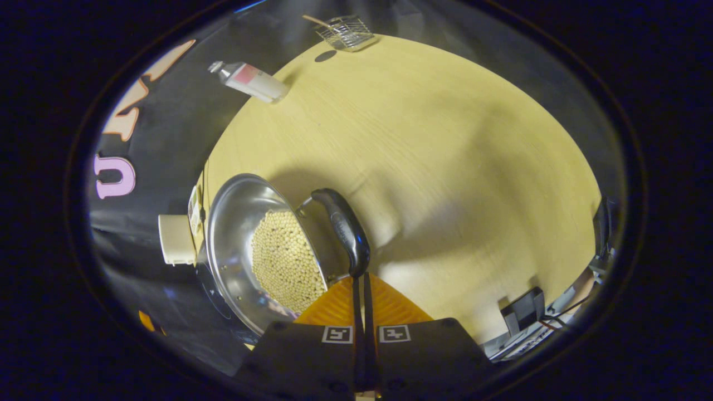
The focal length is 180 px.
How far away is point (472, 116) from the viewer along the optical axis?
0.479 feet

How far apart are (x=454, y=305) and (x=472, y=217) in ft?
0.36

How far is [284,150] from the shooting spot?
0.26 m

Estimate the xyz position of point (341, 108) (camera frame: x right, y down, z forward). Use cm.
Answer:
(-2.2, -15.5, 22.0)

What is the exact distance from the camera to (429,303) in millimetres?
157

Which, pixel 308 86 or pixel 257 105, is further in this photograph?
pixel 257 105

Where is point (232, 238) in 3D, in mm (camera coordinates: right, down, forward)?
(-207, 63, 240)

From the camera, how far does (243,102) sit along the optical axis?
36.2cm

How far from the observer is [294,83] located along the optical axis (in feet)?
0.91

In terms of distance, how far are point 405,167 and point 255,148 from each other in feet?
0.97

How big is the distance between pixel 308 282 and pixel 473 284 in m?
0.20

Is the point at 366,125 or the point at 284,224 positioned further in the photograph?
the point at 284,224

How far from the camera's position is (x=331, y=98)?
231mm

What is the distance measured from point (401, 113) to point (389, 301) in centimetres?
21.5

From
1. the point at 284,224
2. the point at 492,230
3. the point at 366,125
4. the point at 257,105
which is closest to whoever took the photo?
the point at 492,230

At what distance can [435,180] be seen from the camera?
0.17m

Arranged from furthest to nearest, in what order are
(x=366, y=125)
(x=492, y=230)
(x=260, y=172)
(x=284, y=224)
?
(x=260, y=172)
(x=284, y=224)
(x=366, y=125)
(x=492, y=230)

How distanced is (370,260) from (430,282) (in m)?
0.07

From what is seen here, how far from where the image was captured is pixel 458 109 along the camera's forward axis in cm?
15.3

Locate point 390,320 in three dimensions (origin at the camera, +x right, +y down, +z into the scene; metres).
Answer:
(0.018, 0.070, 0.076)

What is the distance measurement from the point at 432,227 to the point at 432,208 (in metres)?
0.02

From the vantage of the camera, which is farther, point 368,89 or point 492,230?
point 368,89

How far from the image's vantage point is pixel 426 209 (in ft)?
0.56
